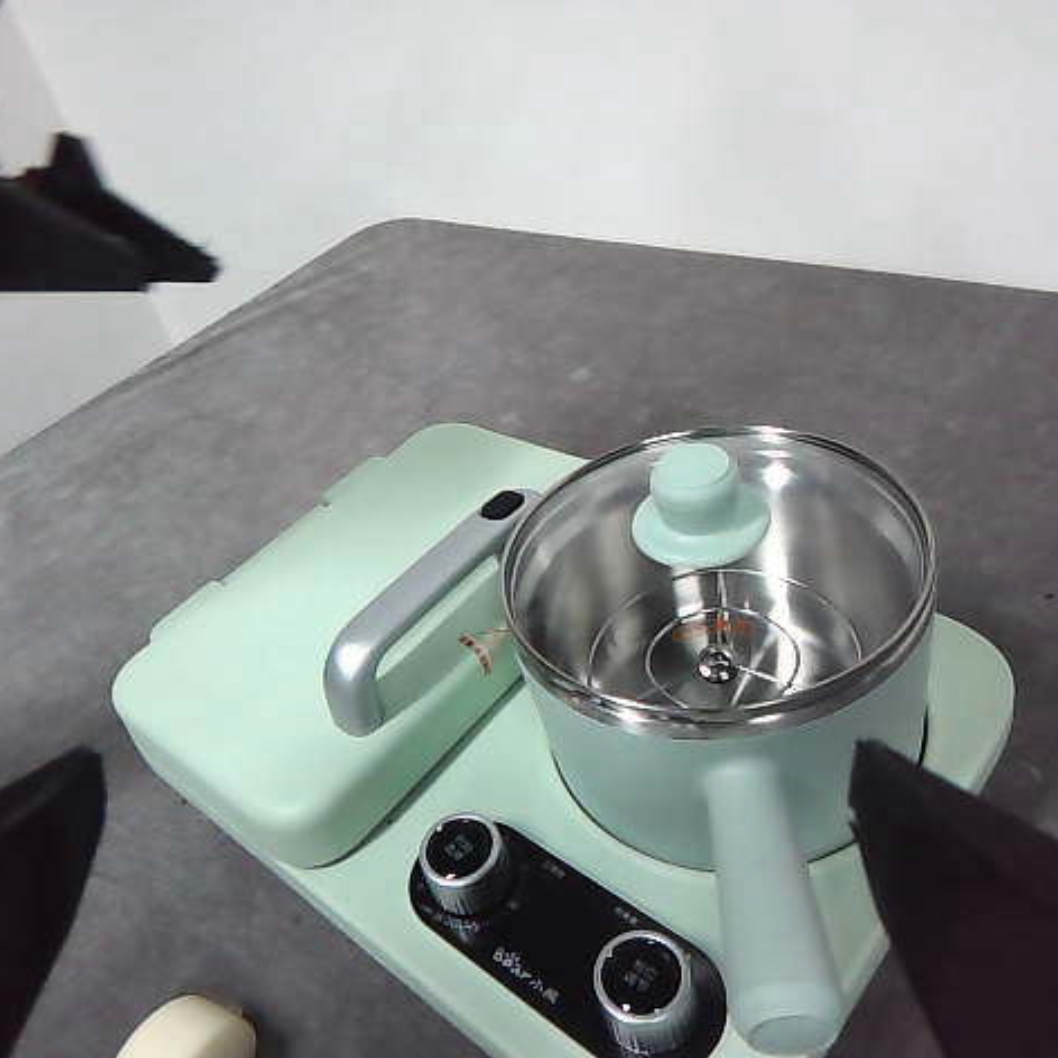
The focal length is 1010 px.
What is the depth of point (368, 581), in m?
0.501
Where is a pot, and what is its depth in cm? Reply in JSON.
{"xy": [718, 592], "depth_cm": 39.5}
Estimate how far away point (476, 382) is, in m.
0.800
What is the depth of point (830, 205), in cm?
77.6
